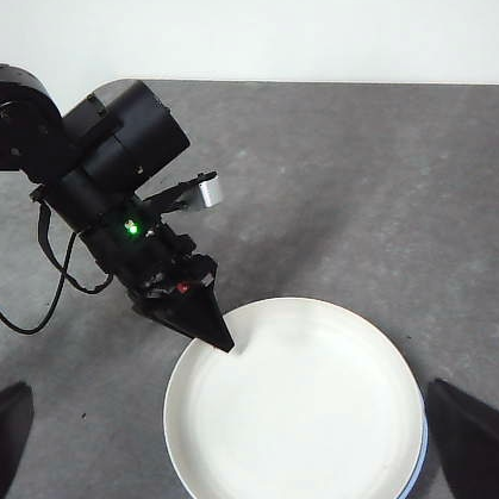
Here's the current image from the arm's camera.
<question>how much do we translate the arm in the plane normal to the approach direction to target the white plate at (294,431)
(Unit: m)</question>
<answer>right 0.054, down 0.216</answer>
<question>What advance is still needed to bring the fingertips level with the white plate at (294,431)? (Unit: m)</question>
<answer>0.262</answer>
